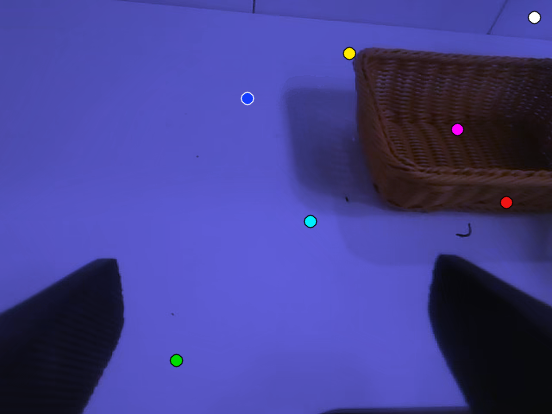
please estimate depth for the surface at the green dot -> 13.7 inches
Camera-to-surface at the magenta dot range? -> 21.4 inches
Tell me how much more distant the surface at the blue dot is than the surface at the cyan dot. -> 4.1 inches
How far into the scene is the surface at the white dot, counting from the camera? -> 27.7 inches
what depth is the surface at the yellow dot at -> 25.2 inches
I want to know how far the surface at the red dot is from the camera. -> 17.1 inches
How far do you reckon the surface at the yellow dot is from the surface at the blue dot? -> 7.4 inches
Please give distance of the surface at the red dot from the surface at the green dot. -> 13.2 inches
